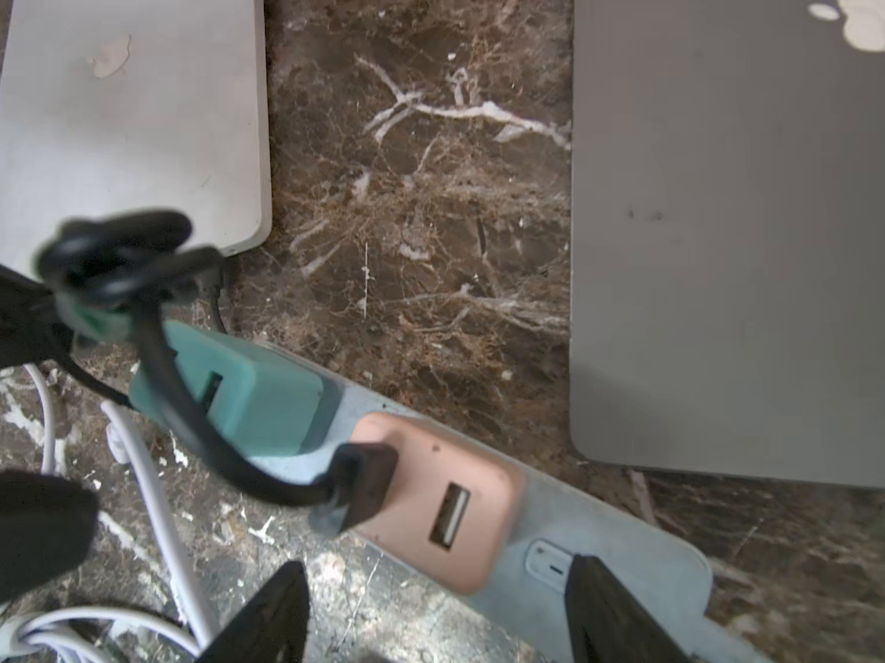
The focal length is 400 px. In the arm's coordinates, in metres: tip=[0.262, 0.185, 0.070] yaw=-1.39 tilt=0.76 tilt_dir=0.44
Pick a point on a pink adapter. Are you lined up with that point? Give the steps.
Pink adapter: pixel (445, 492)
Going straight down, the gripper lands at: (442, 579)
Gap right in the image ≈ 0.004 m
Gap up in the image ≈ 0.019 m
Image right, in the arm's axes = (cos(yaw), sin(yaw)) = (cos(-1.39), sin(-1.39)) = (0.180, -0.984)
Image up, in the arm's axes = (-sin(yaw), cos(yaw)) = (0.984, 0.180)
Move = gap right × image right + gap up × image up = 0.004 × (0.180, -0.984) + 0.019 × (0.984, 0.180) = (0.019, -0.001) m
Target = tip + move = (0.262, 0.185) + (0.019, -0.001) = (0.281, 0.184) m
Distance to move = √(0.019² + (-0.001)²) = 0.019 m
Lined up (within 0.02 m)? 0.019 < 0.02, so yes
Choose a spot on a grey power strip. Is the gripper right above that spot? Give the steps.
Grey power strip: pixel (581, 529)
Going straight down, the gripper lands at: (442, 579)
Gap right in the image ≈ 0.035 m
Gap up in the image ≈ 0.008 m
Image right, in the arm's axes = (cos(yaw), sin(yaw)) = (cos(-1.39), sin(-1.39)) = (0.180, -0.984)
Image up, in the arm's axes = (-sin(yaw), cos(yaw)) = (0.984, 0.180)
Move = gap right × image right + gap up × image up = 0.035 × (0.180, -0.984) + 0.008 × (0.984, 0.180) = (0.014, -0.033) m
Target = tip + move = (0.262, 0.185) + (0.014, -0.033) = (0.276, 0.152) m
Distance to move = √(0.014² + (-0.033)²) = 0.036 m
Lined up (within 0.02 m)? 0.036 ≥ 0.02, so no
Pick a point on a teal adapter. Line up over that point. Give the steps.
Teal adapter: pixel (247, 399)
Going straight down, the gripper lands at: (442, 579)
Gap right in the image ≈ -0.049 m
Gap up in the image ≈ 0.039 m
Image right, in the arm's axes = (cos(yaw), sin(yaw)) = (cos(-1.39), sin(-1.39)) = (0.180, -0.984)
Image up, in the arm's axes = (-sin(yaw), cos(yaw)) = (0.984, 0.180)
Move = gap right × image right + gap up × image up = -0.049 × (0.180, -0.984) + 0.039 × (0.984, 0.180) = (0.030, 0.055) m
Target = tip + move = (0.262, 0.185) + (0.030, 0.055) = (0.292, 0.240) m
Distance to move = √(0.030² + 0.055²) = 0.063 m
Lined up to begin with (within 0.02 m)? 0.063 ≥ 0.02, so no
